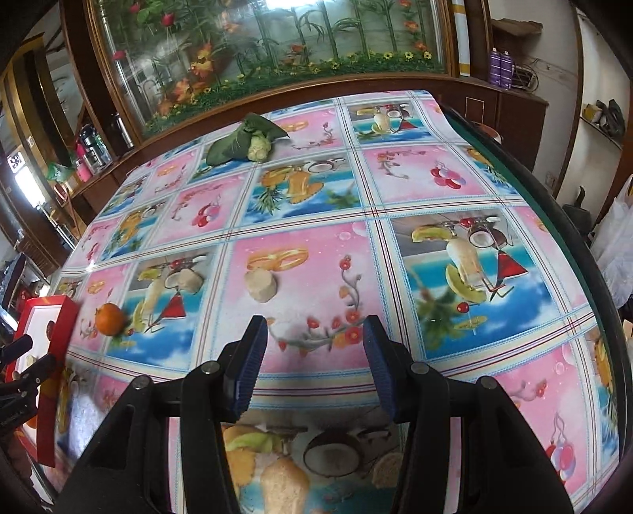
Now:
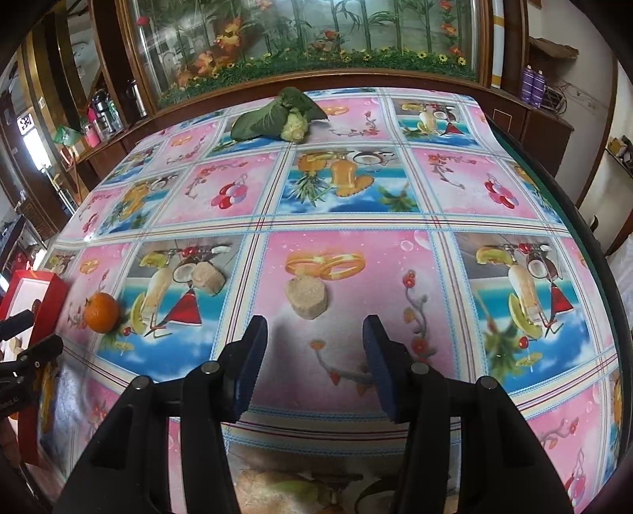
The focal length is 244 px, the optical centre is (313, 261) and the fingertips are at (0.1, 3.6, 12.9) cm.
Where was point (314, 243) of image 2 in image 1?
[269, 244]
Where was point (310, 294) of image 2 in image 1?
[259, 281]
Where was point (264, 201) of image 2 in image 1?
[233, 216]
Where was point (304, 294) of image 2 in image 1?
[255, 282]
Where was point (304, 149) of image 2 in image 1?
[267, 166]
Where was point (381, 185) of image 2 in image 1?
[329, 188]
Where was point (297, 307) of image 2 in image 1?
[251, 292]
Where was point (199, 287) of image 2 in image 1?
[184, 289]
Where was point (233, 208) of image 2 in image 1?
[209, 225]
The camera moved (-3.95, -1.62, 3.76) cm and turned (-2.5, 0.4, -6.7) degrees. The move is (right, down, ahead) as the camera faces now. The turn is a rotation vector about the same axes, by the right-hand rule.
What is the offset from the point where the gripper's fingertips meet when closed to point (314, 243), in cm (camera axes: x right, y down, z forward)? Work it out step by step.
In image 1: (269, 244)
Lens distortion: small
Without the rotation = (269, 244) rotated by (2.5, -0.4, 6.7) degrees = (270, 228)
Parallax in x = 270 - 314 = -44 px
Pixels from centre = 270 - 313 = -43 px
Depth = (focal length × move right - pixels from centre × move ahead) / parallax = (244 × (-3.95) - (-43) × 3.76) / (-44) = (-963.8 - (-161.68)) / (-44) = -802.12 / (-44) = 18.2 cm
Right of the camera = (x - centre x) × depth / focal length = (314 - 313) × 18.2 / 244 = 0.1 cm
Down from the camera = (y - centre y) × depth / focal length = (243 - 261) × 18.2 / 244 = -1.3 cm
Offset = (right, down, depth) - fingertips = (0.1, -1.3, 18.2) - (0.1, 3.6, 12.9) = (0.0, -4.9, 5.3) cm
Would closing now pinch that exact spot? no
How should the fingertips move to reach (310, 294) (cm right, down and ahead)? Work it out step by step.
In image 1: (259, 281)
Lens distortion: small
Without the rotation = (259, 281) rotated by (2.5, -0.4, 6.7) degrees = (256, 264)
Parallax in x = 256 - 310 = -54 px
Pixels from centre = 256 - 313 = -57 px
Depth = (focal length × move right - pixels from centre × move ahead) / parallax = (244 × (-3.95) - (-57) × 3.76) / (-54) = (-963.8 - (-214.32)) / (-54) = -749.48 / (-54) = 13.9 cm
Right of the camera = (x - centre x) × depth / focal length = (310 - 313) × 13.9 / 244 = -0.2 cm
Down from the camera = (y - centre y) × depth / focal length = (294 - 261) × 13.9 / 244 = 1.9 cm
Offset = (right, down, depth) - fingertips = (-0.2, 1.9, 13.9) - (0.1, 3.6, 12.9) = (-0.3, -1.7, 1.0) cm
Would closing now pinch that exact spot? maybe
